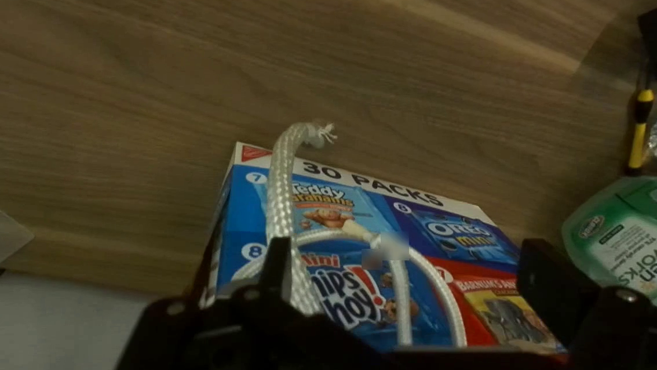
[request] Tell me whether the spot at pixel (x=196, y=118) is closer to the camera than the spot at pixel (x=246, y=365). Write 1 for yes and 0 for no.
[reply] 0
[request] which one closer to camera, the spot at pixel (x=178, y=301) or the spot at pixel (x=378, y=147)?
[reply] the spot at pixel (x=178, y=301)
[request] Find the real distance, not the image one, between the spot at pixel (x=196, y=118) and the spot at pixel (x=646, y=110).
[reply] 38 centimetres
